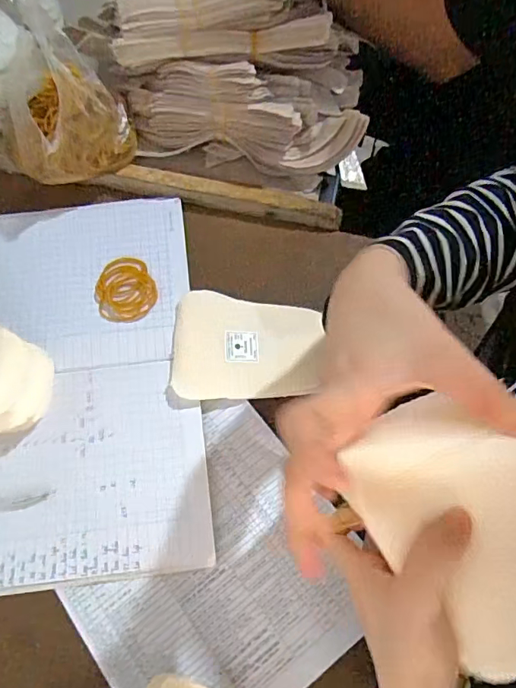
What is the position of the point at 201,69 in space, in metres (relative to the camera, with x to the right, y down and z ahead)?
(-0.055, -0.249, 0.460)

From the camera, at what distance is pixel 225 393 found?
1.329ft

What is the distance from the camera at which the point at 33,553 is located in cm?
35.6

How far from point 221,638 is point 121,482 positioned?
0.456 ft

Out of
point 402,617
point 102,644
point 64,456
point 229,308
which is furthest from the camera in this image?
point 229,308

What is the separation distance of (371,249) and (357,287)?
2.8 cm

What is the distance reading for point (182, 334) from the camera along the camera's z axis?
0.422m

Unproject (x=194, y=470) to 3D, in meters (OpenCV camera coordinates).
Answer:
(-0.053, 0.104, 0.382)

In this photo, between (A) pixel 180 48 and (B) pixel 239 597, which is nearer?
(B) pixel 239 597

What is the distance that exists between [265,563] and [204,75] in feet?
1.409

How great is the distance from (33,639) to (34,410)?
0.183m

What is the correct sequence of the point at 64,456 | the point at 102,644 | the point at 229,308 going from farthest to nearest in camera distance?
the point at 229,308
the point at 64,456
the point at 102,644

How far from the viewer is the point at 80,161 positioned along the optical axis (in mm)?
465

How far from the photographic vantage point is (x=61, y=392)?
402 mm

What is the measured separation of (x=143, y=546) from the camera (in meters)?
0.360

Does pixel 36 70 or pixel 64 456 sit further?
pixel 36 70

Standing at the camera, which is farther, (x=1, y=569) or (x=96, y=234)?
(x=96, y=234)

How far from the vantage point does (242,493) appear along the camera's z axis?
1.257 feet

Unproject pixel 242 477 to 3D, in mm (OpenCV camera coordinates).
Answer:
(-14, 111, 388)

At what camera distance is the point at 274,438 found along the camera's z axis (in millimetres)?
400

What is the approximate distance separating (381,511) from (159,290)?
10.81 inches

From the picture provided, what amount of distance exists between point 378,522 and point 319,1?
513 millimetres

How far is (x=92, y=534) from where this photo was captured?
36.4 centimetres
